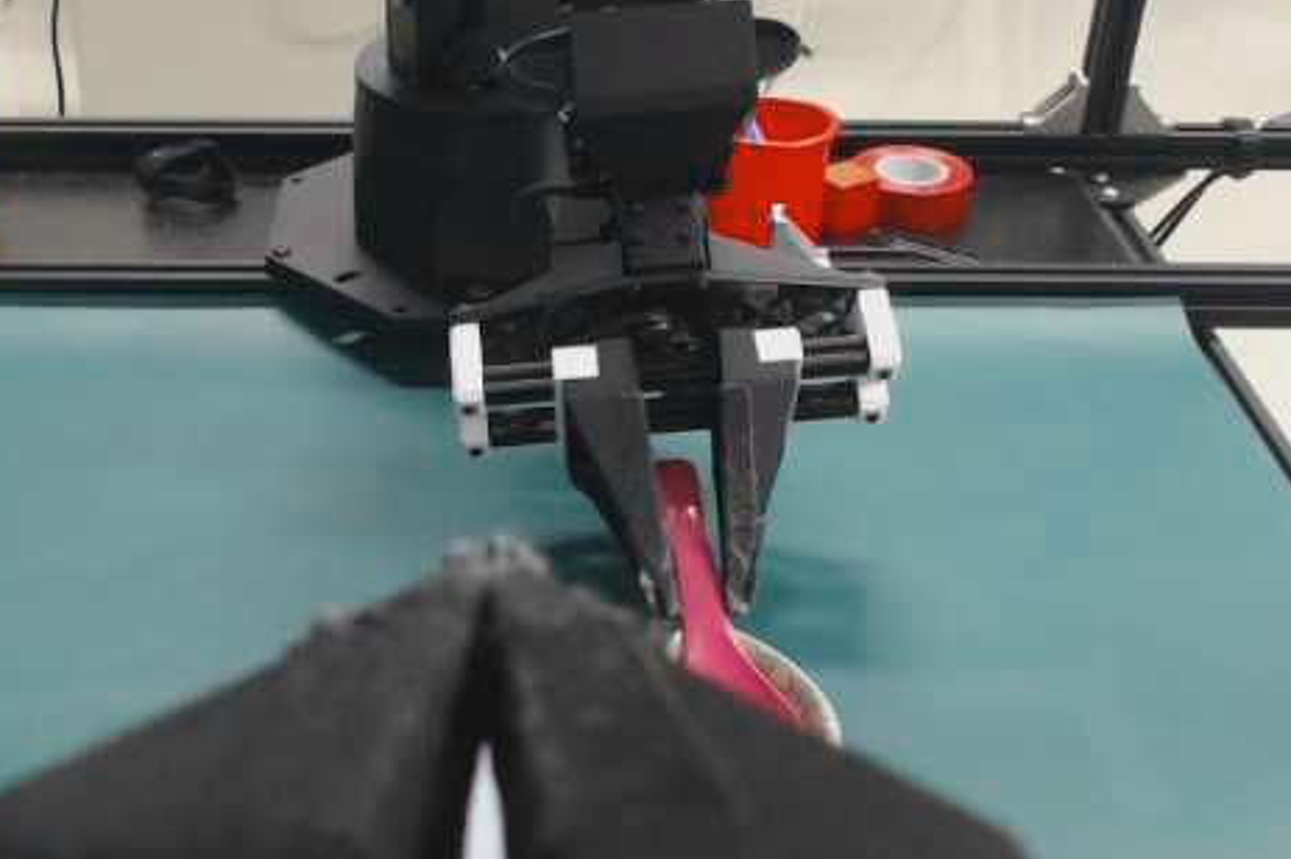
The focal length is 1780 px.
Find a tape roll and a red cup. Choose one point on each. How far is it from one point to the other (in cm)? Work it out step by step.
Tape roll: at (915, 177), depth ≈ 87.2 cm
Red cup: at (784, 160), depth ≈ 81.0 cm
Difference in the image plane ≈ 7.5 cm
Depth difference = 87.2 - 81.0 = 6.2 cm
Straight-line distance = √(difference in the image plane² + depth difference²) = √(7.5² + 6.2²) = 9.7 cm
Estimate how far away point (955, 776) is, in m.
0.548
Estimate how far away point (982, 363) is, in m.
0.757
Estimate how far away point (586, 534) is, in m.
0.650
